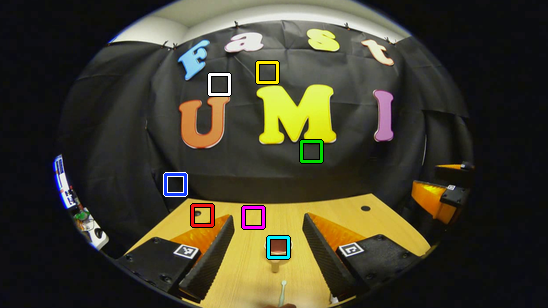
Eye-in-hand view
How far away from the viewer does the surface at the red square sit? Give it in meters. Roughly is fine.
About 0.50m
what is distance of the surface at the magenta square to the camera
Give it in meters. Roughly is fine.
About 0.52m
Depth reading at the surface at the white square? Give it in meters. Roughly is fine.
About 0.59m
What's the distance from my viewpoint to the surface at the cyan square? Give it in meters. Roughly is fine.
About 0.32m
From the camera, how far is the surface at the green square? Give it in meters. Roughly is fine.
About 0.59m
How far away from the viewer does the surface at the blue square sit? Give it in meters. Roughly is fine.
About 0.63m
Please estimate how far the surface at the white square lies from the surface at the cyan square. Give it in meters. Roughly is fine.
About 0.80m
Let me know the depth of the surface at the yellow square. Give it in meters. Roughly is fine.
About 0.56m
